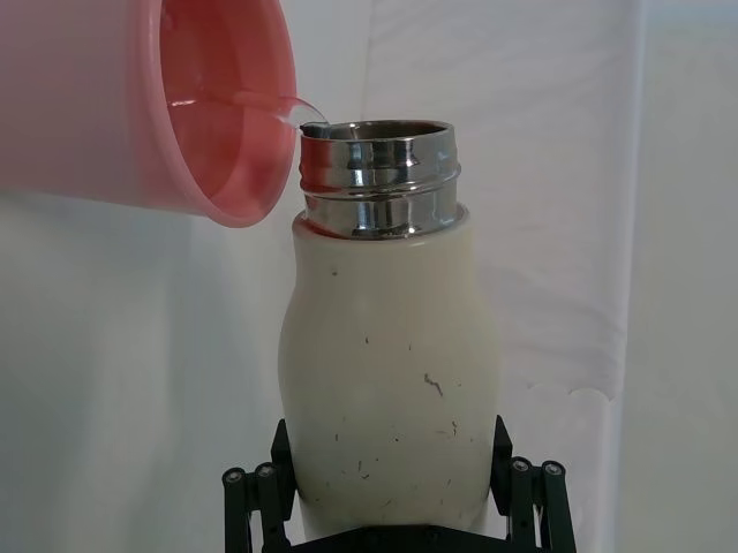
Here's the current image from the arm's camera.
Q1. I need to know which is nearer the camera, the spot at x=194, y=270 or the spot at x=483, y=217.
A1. The spot at x=194, y=270.

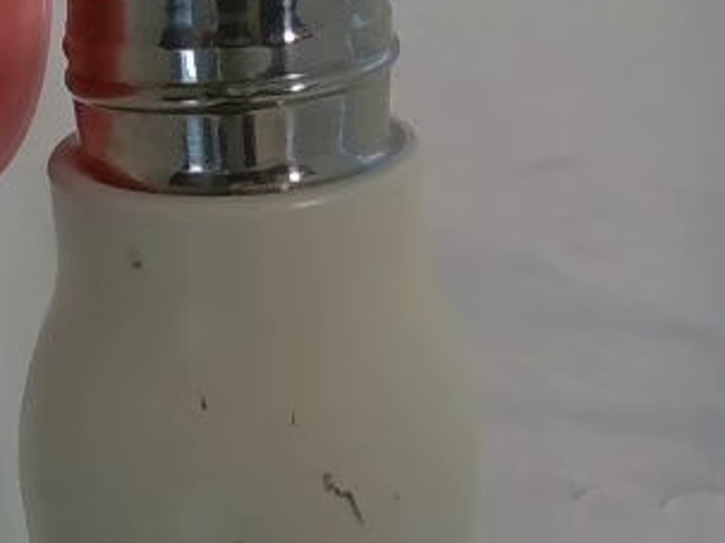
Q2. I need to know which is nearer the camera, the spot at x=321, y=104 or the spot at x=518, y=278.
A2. The spot at x=321, y=104.

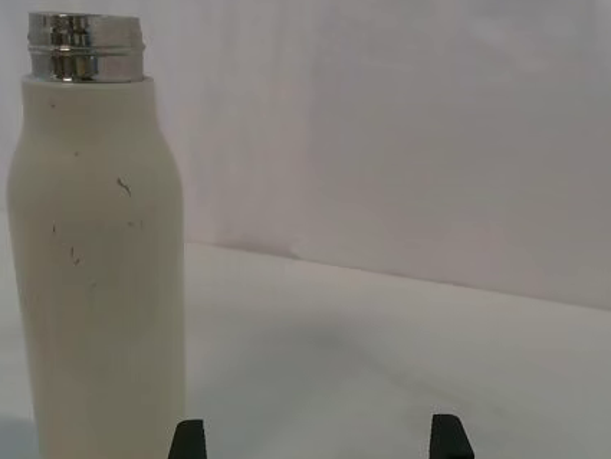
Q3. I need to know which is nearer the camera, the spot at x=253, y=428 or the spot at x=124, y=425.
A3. The spot at x=124, y=425.

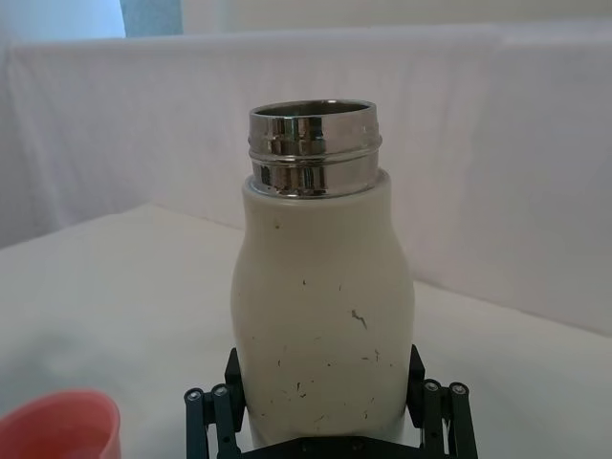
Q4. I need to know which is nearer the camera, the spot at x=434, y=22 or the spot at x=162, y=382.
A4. The spot at x=162, y=382.

